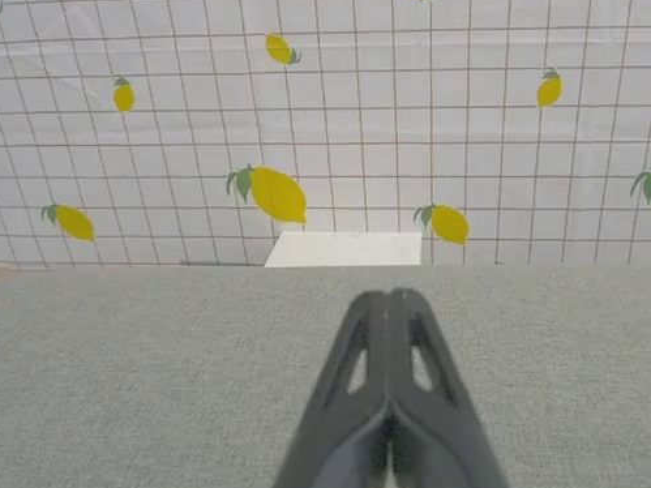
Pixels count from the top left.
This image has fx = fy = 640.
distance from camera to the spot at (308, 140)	95.6 centimeters
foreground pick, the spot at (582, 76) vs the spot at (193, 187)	The spot at (582, 76)
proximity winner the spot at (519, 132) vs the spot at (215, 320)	The spot at (215, 320)
